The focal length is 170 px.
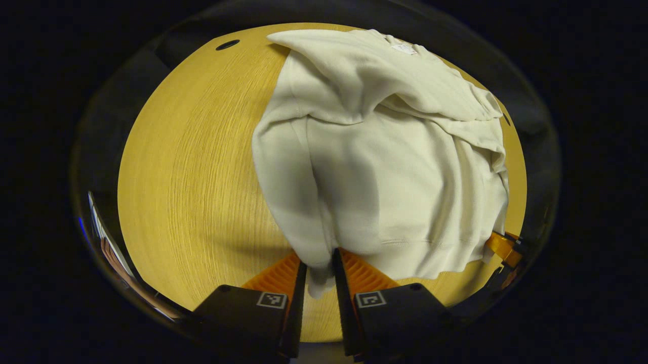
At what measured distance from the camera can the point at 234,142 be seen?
15.2 centimetres

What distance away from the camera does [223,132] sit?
151mm

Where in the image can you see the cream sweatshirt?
(385, 167)

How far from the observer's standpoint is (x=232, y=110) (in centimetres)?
15.1

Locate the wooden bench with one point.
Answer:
(192, 172)

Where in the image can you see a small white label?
(404,49)

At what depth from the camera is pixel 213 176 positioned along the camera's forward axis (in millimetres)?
150

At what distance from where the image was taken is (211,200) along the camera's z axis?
0.150m

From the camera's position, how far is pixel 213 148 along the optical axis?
0.491ft

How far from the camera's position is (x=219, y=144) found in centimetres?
15.0
